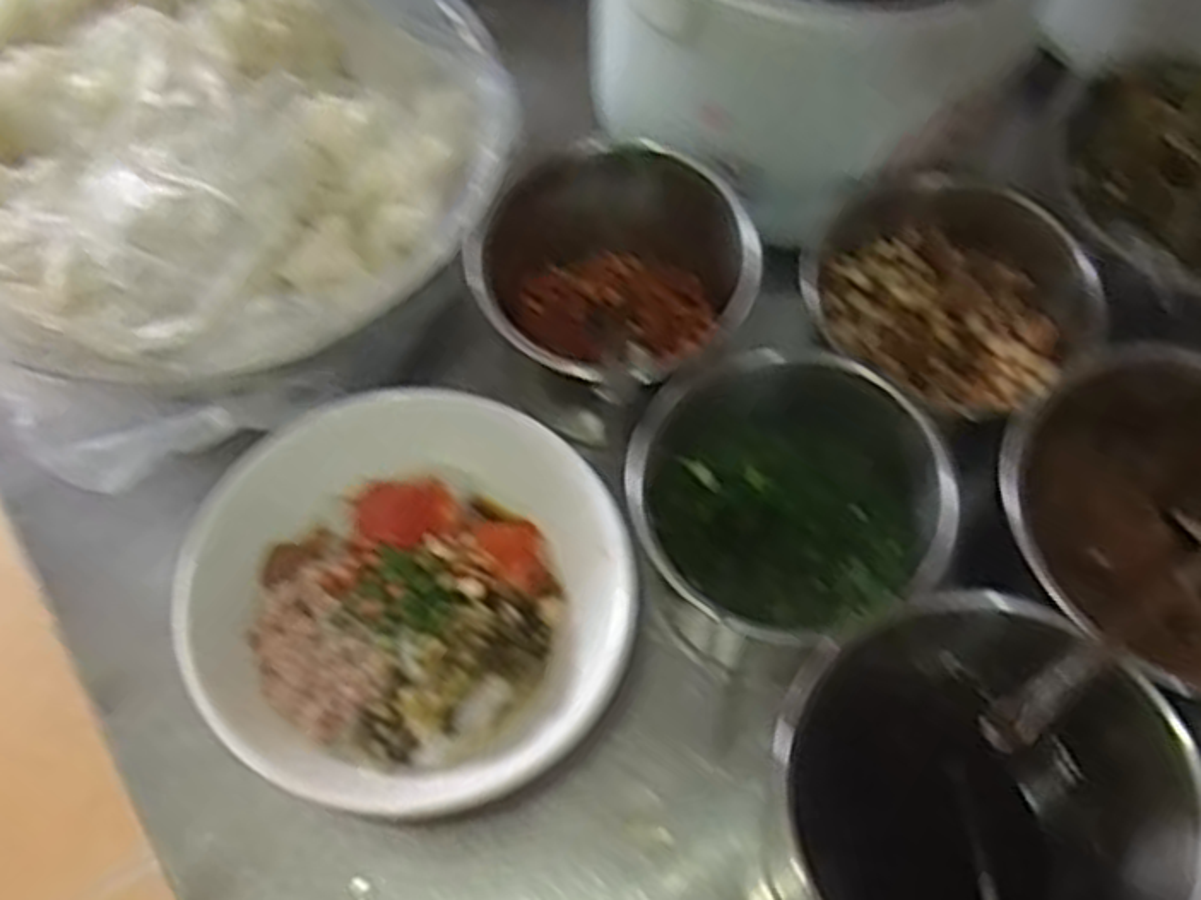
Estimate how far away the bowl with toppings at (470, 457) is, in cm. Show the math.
Endpoints: (170, 601), (637, 601)
Real size ≈ 21.4 cm
Apparent size = 637 - 170 = 467 px
Focal length ≈ 1130 px
Distance from the camera = focal length · real size / apparent size = 1130 · 21.4 / 467 = 51.8 cm
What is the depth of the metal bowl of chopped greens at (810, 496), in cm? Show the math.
Endpoints: (625, 498), (959, 498)
Real size ≈ 15.5 cm
Apparent size = 959 - 625 = 334 px
Distance from the camera = focal length · real size / apparent size = 1130 · 15.5 / 334 = 52.4 cm
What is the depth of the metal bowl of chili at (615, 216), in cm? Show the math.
Endpoints: (463, 262), (763, 262)
Real size ≈ 15.2 cm
Apparent size = 763 - 463 = 300 px
Distance from the camera = focal length · real size / apparent size = 1130 · 15.2 / 300 = 57.3 cm
